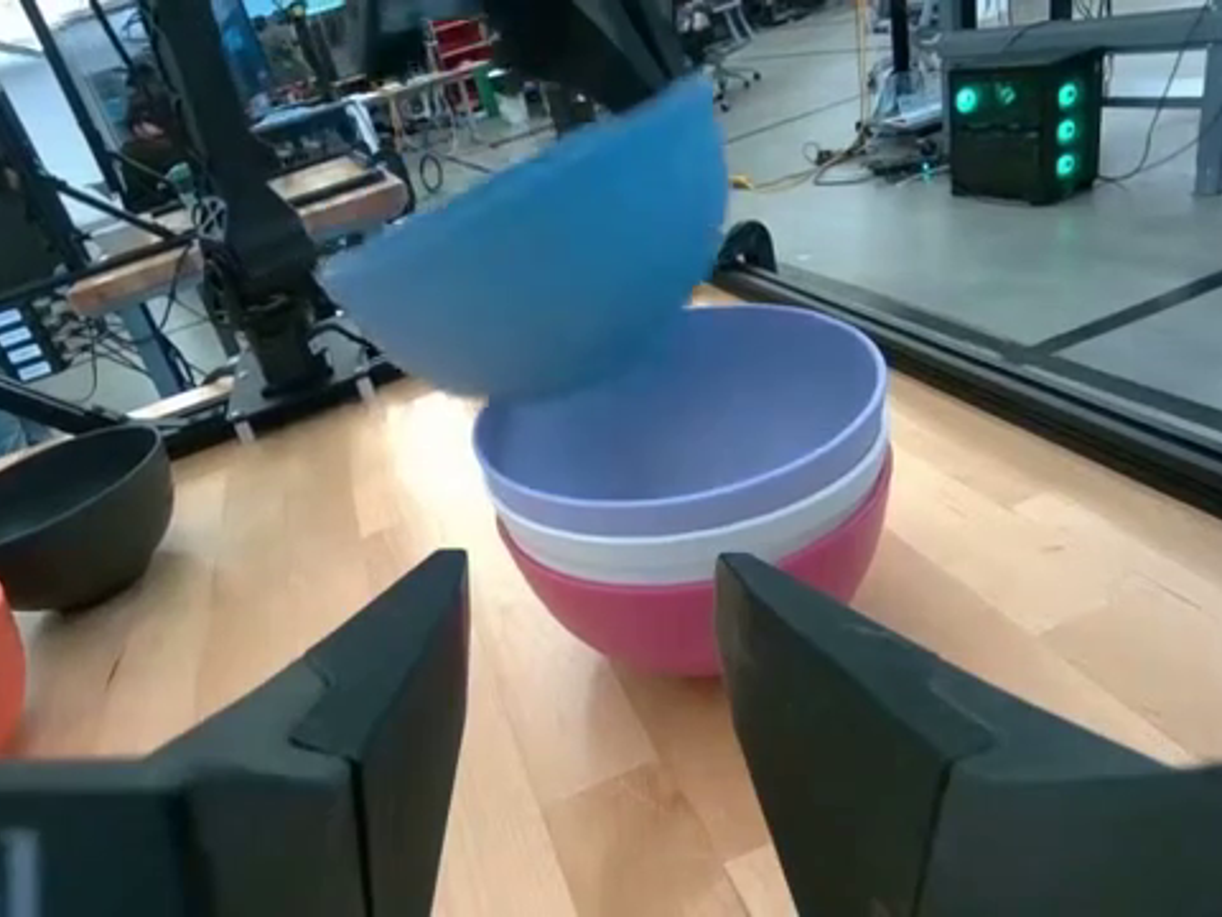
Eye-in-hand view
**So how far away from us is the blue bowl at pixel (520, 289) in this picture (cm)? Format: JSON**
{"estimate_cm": 24.1}

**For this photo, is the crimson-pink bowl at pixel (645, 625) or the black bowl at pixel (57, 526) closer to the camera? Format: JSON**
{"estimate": "crimson-pink bowl"}

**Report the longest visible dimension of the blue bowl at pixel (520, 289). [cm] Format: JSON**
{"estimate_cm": 12.3}

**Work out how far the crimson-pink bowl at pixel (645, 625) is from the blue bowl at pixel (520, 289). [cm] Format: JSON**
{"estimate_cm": 11.3}

